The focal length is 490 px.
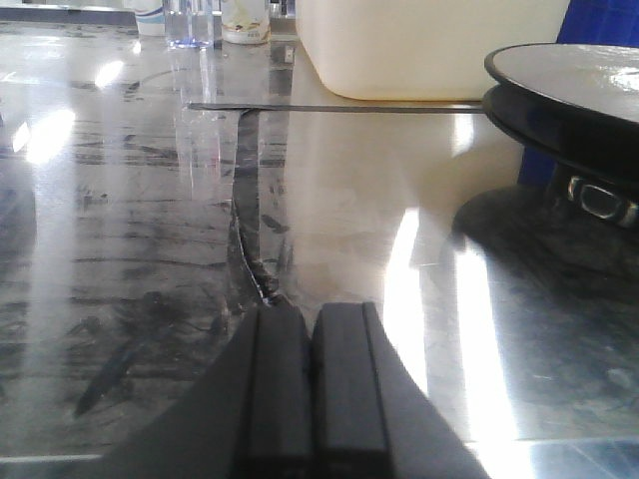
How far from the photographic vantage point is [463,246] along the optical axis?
24.3 centimetres

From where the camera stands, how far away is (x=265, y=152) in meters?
0.341

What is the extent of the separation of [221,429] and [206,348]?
0.114m

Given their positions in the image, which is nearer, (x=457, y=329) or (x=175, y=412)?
(x=175, y=412)

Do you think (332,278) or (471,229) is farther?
(471,229)

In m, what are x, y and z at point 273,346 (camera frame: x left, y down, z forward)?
(0.006, 0.023, 0.088)

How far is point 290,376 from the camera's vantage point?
81mm

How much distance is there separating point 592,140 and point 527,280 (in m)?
0.083

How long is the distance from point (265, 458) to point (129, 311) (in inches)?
5.63

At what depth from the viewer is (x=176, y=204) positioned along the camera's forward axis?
0.888ft

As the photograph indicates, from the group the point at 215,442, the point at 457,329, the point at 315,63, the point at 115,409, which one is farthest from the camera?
the point at 315,63

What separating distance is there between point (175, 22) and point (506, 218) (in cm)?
48.5

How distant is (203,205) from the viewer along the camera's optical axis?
0.272 metres

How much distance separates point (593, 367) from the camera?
0.181 metres

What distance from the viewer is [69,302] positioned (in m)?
0.201

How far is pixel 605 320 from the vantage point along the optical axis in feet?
0.685

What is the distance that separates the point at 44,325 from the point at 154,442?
145 mm

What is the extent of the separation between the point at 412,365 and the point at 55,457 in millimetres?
115

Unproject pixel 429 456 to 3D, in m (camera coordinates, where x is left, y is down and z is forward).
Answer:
(-0.016, 0.030, 0.064)

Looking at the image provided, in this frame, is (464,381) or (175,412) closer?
(175,412)

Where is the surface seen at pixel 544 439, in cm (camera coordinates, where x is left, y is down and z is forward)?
(-7.3, 6.7, 15.2)

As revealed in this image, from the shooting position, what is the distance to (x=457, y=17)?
1.310ft

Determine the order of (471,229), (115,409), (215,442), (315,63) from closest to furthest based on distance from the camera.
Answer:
(215,442) → (115,409) → (471,229) → (315,63)
